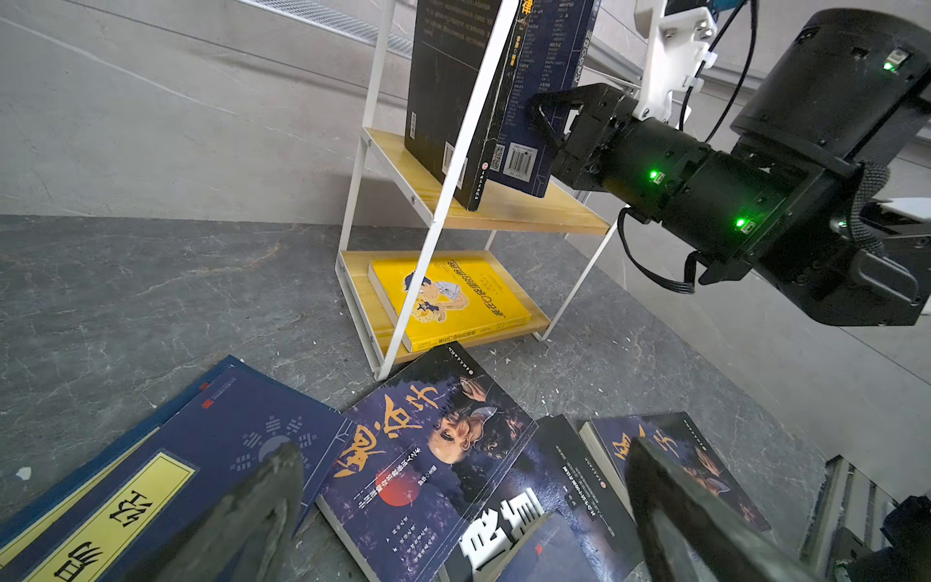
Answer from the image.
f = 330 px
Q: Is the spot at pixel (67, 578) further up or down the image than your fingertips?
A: down
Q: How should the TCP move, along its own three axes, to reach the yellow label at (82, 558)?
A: left: 233 mm, then down: 145 mm, then forward: 43 mm
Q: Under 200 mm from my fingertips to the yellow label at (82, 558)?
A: no
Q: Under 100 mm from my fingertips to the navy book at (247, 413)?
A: no
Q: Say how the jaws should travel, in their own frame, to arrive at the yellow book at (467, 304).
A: right: 4 mm, then down: 153 mm, then forward: 340 mm
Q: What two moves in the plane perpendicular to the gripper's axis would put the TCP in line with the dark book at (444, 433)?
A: left: 21 mm, then down: 191 mm
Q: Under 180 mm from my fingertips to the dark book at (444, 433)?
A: no
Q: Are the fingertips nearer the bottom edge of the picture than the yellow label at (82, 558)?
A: no
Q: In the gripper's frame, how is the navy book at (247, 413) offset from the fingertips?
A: left: 189 mm, then down: 137 mm, then forward: 141 mm
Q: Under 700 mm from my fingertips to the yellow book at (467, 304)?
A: yes
